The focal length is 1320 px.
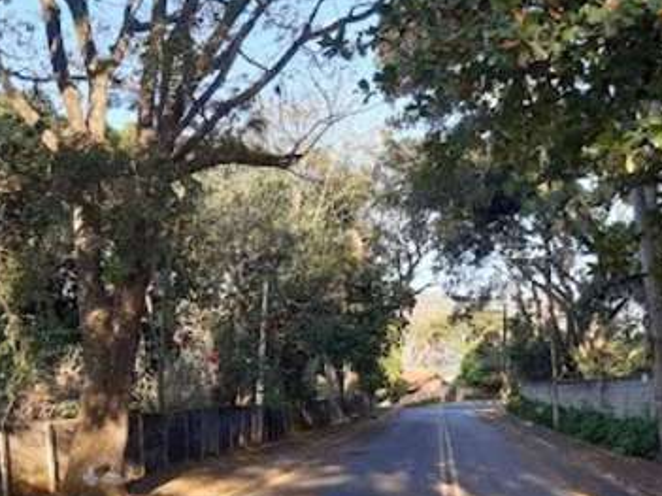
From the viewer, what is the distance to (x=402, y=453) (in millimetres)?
38012

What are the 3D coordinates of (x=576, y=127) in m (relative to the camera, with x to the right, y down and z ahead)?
(2.32, -1.14, 12.41)

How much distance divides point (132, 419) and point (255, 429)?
16.4m

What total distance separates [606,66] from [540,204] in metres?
31.6

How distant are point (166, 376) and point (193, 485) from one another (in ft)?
39.8

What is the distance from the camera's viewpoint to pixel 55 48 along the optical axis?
23.0 m

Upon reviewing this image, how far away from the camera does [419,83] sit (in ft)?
40.2

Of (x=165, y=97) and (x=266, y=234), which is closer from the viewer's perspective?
(x=165, y=97)

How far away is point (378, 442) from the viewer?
46690mm

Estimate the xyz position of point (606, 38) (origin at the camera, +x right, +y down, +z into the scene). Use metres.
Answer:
(2.36, -1.80, 11.22)

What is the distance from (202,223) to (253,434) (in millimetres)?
11496

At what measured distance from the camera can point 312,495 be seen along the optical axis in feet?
81.2

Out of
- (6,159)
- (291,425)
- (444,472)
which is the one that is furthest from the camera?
(291,425)

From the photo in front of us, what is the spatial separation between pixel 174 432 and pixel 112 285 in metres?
13.2

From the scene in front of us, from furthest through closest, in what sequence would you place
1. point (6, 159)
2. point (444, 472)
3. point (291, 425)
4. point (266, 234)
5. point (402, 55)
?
point (291, 425)
point (266, 234)
point (444, 472)
point (6, 159)
point (402, 55)

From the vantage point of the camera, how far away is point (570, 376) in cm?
6080

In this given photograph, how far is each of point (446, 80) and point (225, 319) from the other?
3275 centimetres

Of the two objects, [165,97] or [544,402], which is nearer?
[165,97]

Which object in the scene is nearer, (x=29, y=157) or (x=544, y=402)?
(x=29, y=157)

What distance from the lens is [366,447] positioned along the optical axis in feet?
140

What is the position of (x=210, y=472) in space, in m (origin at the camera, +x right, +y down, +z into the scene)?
(-2.83, 5.28, 31.46)

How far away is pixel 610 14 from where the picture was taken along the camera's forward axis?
1073 cm

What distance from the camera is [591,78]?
39.2 feet
